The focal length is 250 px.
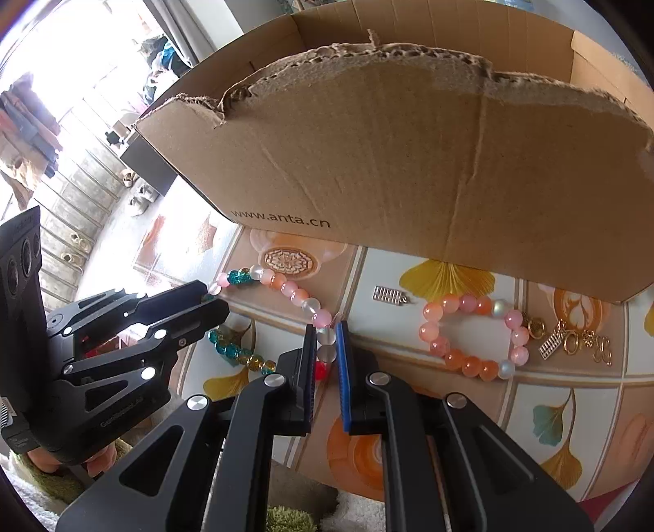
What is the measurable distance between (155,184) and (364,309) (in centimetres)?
144.3

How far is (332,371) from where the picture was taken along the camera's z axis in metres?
0.119

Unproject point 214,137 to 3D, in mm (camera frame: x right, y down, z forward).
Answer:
(-39, -48, 75)

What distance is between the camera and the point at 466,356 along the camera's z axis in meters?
0.098

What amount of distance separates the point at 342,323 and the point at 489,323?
0.240 ft

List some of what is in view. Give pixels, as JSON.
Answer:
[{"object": "torn cardboard box", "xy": [388, 164]}, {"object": "peach bead bracelet", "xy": [470, 364]}]

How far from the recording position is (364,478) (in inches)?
3.47

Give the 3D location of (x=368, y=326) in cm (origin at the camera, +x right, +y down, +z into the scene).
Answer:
(2.2, 2.7, 12.2)

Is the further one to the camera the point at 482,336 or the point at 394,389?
the point at 482,336

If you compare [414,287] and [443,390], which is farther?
[414,287]

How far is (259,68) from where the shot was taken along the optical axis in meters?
0.148

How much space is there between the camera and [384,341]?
0.116 m

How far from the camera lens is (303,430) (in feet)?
0.210

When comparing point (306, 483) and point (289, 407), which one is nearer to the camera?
point (289, 407)

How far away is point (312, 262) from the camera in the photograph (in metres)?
0.145

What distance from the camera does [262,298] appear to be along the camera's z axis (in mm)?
148

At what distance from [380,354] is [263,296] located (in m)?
0.076

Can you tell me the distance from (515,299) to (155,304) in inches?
7.86
